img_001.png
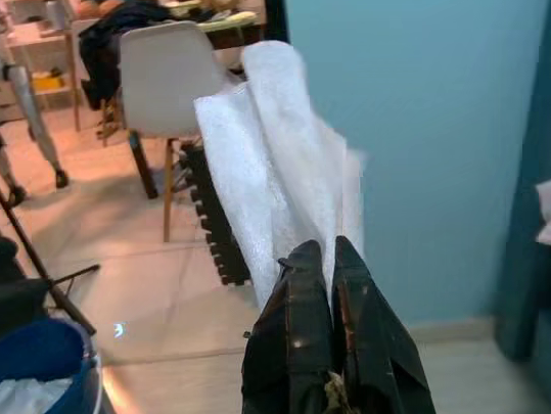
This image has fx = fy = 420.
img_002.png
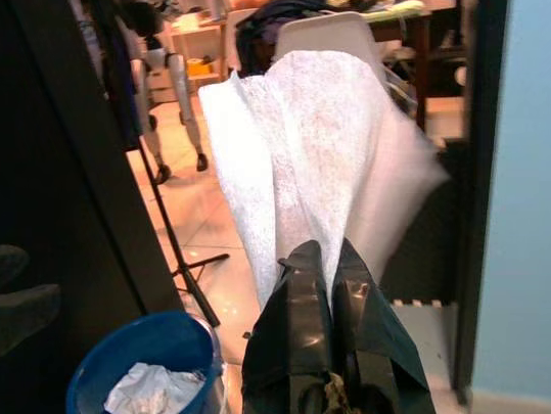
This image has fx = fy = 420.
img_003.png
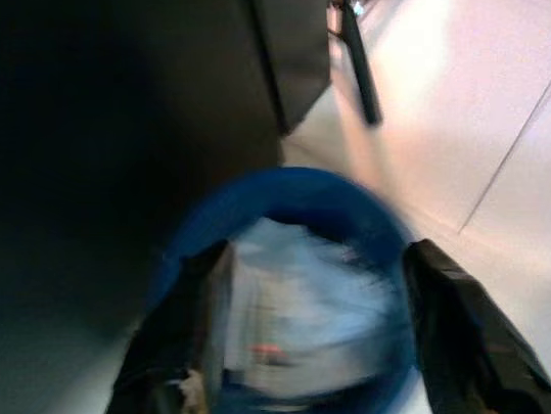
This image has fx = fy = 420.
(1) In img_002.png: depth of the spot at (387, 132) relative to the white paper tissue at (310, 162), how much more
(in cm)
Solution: 2.9 cm
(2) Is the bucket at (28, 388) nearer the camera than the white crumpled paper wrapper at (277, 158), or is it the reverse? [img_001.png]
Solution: the white crumpled paper wrapper
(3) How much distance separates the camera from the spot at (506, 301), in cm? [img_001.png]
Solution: 85.5 cm
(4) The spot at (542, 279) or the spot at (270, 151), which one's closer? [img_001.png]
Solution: the spot at (270, 151)
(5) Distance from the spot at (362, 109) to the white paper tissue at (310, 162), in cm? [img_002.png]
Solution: 2.9 cm
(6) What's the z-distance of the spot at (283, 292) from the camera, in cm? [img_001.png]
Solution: 7.6 cm
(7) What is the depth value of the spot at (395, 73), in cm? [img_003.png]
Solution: 78.7 cm
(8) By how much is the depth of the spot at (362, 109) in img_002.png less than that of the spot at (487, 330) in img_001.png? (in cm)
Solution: 82.8 cm
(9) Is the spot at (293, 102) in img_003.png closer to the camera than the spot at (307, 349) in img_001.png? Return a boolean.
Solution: false
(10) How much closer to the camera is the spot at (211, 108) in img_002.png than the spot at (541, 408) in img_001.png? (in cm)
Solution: 69.7 cm
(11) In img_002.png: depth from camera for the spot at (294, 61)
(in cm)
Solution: 13.4 cm
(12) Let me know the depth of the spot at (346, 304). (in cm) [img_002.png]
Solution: 7.2 cm
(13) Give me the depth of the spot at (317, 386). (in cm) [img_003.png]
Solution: 48.9 cm
